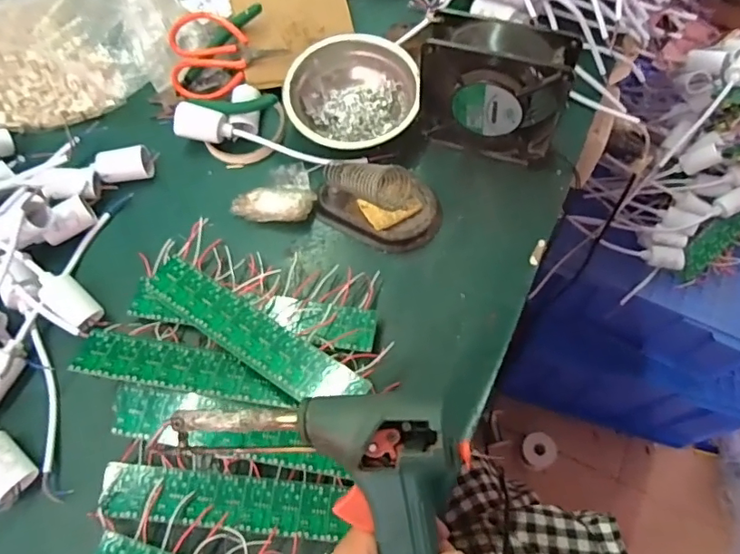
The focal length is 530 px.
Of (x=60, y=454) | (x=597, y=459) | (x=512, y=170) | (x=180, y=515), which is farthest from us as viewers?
(x=597, y=459)

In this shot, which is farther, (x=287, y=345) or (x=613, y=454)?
(x=613, y=454)

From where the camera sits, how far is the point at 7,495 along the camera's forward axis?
38.8 cm

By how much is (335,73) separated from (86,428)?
1.315 ft

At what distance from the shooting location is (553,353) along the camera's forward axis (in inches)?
39.96

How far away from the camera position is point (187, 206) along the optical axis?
505mm

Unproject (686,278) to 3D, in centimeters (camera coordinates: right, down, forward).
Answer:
(46.7, 0.3, 77.4)

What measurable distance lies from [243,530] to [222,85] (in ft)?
1.377

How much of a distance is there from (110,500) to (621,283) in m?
0.714

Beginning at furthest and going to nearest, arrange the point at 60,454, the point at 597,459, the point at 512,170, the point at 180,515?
the point at 597,459, the point at 512,170, the point at 60,454, the point at 180,515

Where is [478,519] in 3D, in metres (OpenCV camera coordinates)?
(0.104, 0.231, 0.505)

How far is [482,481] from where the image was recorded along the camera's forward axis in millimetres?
556

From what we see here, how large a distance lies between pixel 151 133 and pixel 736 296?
2.705ft

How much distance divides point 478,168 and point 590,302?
45.5 cm

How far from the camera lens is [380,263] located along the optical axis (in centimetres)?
46.5

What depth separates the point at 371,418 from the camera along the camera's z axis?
0.962ft

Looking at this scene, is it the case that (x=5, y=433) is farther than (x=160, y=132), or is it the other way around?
(x=160, y=132)

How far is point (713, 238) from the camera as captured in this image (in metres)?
0.755

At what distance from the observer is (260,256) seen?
46.4 centimetres

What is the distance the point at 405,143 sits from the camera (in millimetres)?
510

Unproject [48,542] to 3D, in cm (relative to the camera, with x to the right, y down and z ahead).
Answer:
(-25.0, 20.7, 41.6)

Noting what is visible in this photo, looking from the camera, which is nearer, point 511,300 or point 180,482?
point 180,482

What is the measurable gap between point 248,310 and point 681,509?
113.1 centimetres
